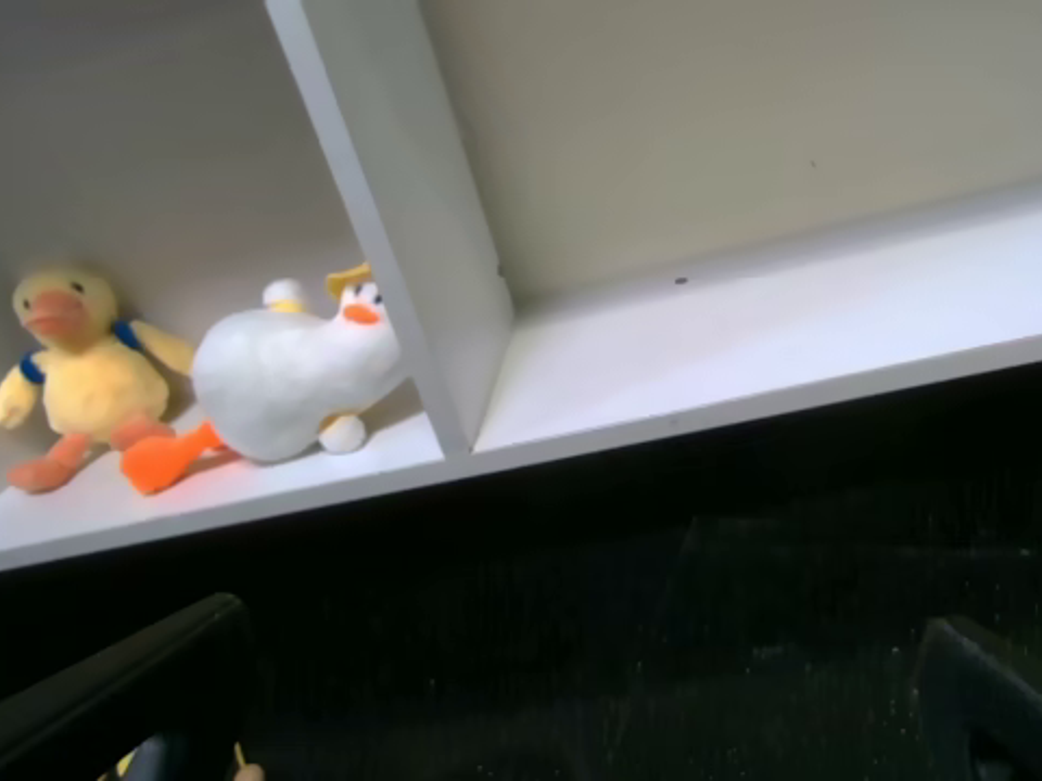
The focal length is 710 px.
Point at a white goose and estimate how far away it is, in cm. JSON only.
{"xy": [296, 378], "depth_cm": 33.5}
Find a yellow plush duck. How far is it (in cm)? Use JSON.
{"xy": [79, 359], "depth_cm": 41.4}
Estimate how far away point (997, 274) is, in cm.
35.5
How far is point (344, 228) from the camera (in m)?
0.426
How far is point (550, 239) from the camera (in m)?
0.463
